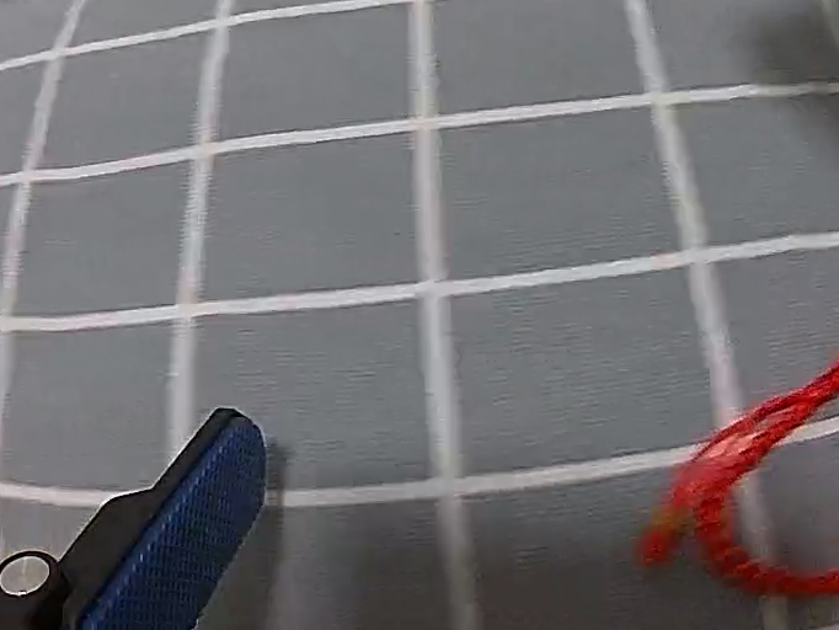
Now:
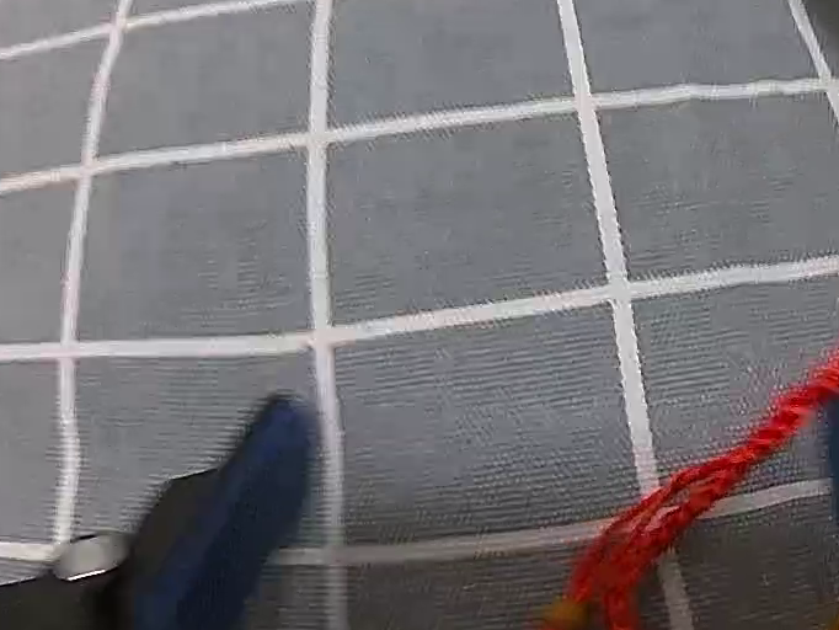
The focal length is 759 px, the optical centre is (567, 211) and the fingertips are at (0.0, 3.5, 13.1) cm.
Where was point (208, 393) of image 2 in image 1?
[326, 343]
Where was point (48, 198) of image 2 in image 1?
[159, 178]
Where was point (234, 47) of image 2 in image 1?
[336, 43]
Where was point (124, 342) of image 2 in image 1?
[244, 301]
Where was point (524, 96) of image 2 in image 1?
[604, 92]
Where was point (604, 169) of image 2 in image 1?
[676, 154]
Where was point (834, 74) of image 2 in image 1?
out of view
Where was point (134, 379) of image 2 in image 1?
[256, 335]
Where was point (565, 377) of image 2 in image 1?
[652, 326]
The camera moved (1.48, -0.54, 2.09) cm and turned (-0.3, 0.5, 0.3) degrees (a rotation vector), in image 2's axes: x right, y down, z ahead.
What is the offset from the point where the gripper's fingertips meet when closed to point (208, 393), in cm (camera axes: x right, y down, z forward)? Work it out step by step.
In image 1: (326, 343)
Lens distortion: too large to triangulate
Depth by eye ≈ 11.1 cm
Right of the camera ≈ -5.8 cm
Down from the camera ≈ 3.0 cm
From the fingertips = (right, down, depth) - fingertips = (-5.8, 3.0, 11.1) - (0.0, 3.5, 13.1) = (-5.8, -0.5, -2.0) cm
Between the fingers? no
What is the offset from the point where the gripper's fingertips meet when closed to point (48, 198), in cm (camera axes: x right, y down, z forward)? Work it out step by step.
In image 1: (159, 178)
Lens distortion: too large to triangulate
Depth by eye ≈ 12.8 cm
Right of the camera ≈ -10.6 cm
Down from the camera ≈ -0.3 cm
From the fingertips = (right, down, depth) - fingertips = (-10.6, -0.3, 12.8) - (0.0, 3.5, 13.1) = (-10.6, -3.8, -0.3) cm
Between the fingers? no
